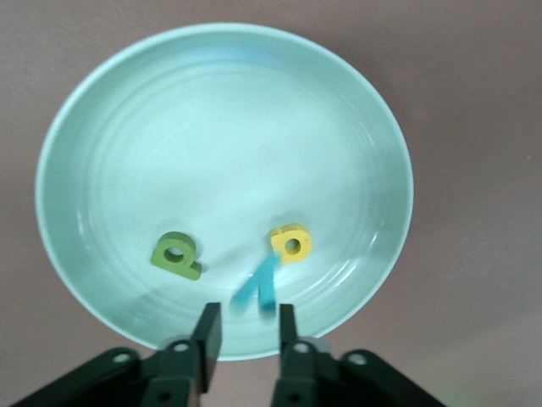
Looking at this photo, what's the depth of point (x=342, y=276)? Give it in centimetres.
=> around 22.1 cm
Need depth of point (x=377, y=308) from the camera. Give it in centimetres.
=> around 25.4 cm
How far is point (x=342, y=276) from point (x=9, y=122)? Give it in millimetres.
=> around 211 mm
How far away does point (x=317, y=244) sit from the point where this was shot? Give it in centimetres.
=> around 21.6 cm
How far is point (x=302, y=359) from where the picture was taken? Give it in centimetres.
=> around 11.1 cm
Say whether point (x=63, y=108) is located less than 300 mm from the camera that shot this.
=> yep
